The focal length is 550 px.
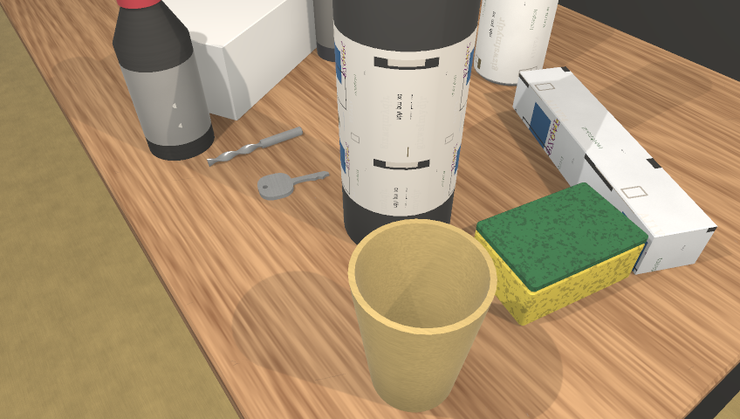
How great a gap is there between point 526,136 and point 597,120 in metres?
0.062

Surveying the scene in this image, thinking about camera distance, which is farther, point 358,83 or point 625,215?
point 625,215

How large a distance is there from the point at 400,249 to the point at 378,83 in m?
0.084

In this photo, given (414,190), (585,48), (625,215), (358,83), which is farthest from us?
(585,48)

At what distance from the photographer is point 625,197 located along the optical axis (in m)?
0.354

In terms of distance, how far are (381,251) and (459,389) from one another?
0.093 m

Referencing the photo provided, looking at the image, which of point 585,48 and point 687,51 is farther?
point 687,51

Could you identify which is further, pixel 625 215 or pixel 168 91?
pixel 168 91

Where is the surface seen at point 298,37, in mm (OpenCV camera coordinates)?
(-71, -168, 536)

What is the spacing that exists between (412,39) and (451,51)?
2.3cm

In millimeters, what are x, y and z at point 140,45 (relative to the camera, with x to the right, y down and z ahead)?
(-157, -112, 376)

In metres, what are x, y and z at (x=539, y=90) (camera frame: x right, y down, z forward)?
(0.139, -0.097, 0.448)

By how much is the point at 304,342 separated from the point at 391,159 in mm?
118

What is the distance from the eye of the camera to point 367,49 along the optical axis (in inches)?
10.50

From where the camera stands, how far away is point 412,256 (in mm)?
279

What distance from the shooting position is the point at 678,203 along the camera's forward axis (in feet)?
1.147

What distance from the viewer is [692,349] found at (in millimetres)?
315

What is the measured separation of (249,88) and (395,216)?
22.0cm

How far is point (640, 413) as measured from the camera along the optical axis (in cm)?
28.8

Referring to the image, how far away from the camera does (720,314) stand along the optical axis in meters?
0.332

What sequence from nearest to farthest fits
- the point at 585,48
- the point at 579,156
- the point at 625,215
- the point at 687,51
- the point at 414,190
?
1. the point at 414,190
2. the point at 625,215
3. the point at 579,156
4. the point at 585,48
5. the point at 687,51

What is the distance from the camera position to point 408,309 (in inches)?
11.91

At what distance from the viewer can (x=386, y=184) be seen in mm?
321
